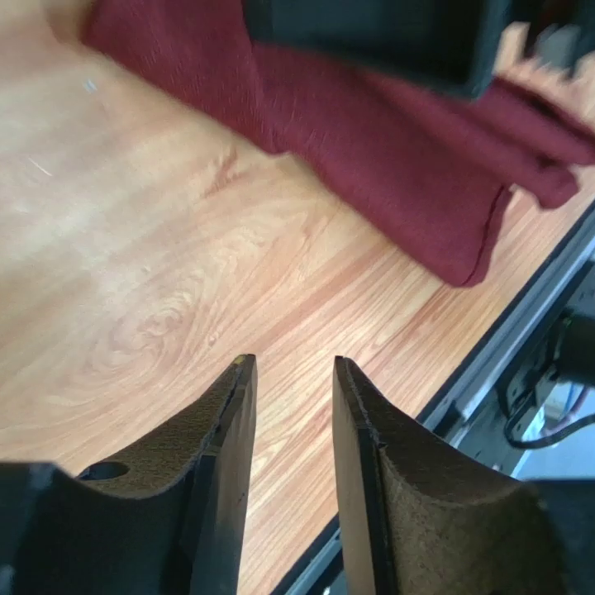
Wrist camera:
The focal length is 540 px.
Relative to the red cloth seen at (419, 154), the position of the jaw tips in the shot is lower.
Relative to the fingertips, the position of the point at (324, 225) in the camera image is higher.
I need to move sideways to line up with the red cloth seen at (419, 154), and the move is 6.7 cm right.
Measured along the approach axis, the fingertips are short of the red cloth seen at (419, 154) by 17.3 cm.
